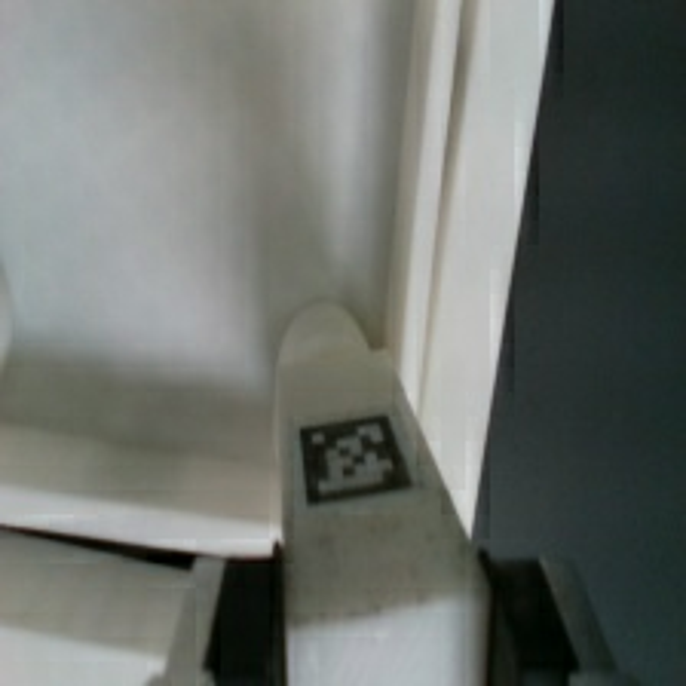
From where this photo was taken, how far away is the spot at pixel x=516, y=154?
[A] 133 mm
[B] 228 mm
A
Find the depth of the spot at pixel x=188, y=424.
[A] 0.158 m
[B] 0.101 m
A
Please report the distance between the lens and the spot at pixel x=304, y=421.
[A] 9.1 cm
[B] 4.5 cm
A
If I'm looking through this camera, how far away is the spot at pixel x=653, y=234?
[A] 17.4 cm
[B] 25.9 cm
A
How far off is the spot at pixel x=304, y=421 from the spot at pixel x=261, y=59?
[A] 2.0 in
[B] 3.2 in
B
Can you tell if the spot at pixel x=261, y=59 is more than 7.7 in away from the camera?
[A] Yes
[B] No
B
